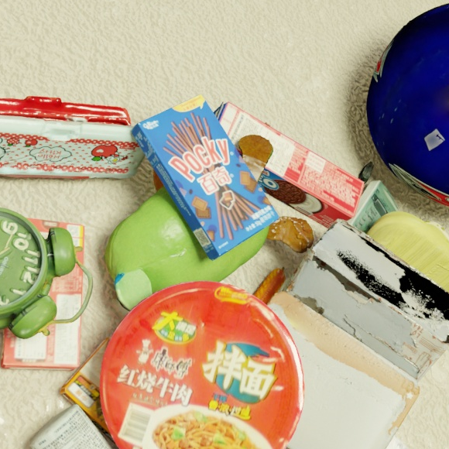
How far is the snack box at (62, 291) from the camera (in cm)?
72.4
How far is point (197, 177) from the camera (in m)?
0.716
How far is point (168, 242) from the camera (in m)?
0.735
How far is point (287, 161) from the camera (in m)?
0.843
